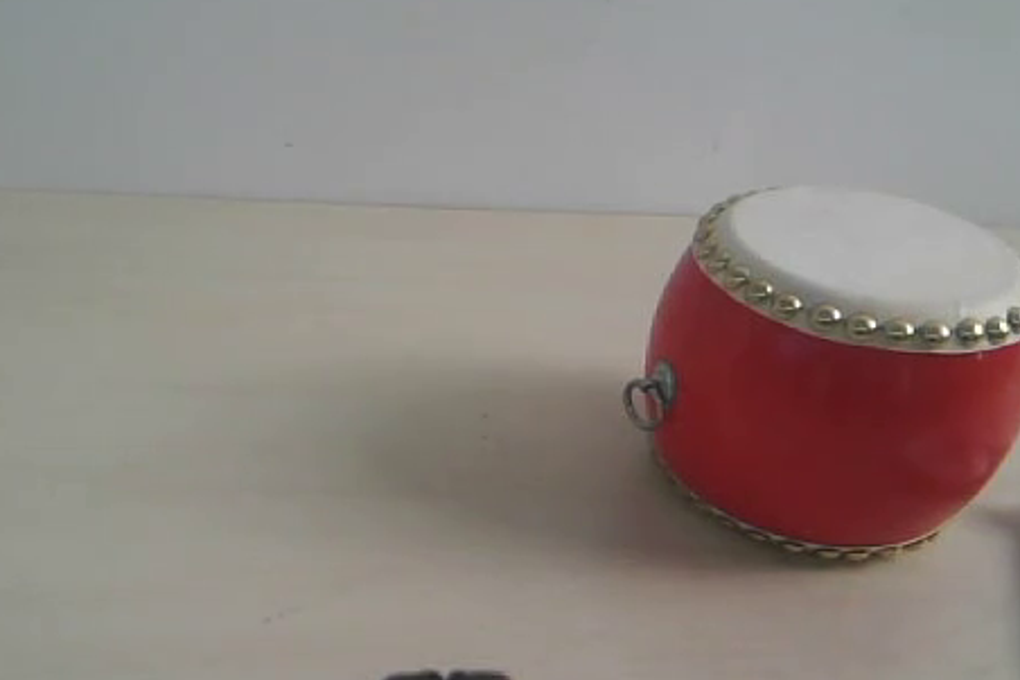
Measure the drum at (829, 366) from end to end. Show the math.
Real span ≈ 13.3 cm
Edges: (662, 300), (1014, 441)
Apparent span = √((1014 - 662)² + (441 - 300)²) = 379 px
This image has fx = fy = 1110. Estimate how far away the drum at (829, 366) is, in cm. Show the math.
Depth = focal length · real span / apparent span = 1110 · 13.3 / 379 = 39.0 cm
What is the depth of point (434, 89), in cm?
62.7
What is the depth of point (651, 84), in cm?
63.3
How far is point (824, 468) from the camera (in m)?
0.385
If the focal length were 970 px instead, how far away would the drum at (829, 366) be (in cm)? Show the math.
Depth = focal length · real span / apparent span = 970 · 13.3 / 379 = 34.0 cm
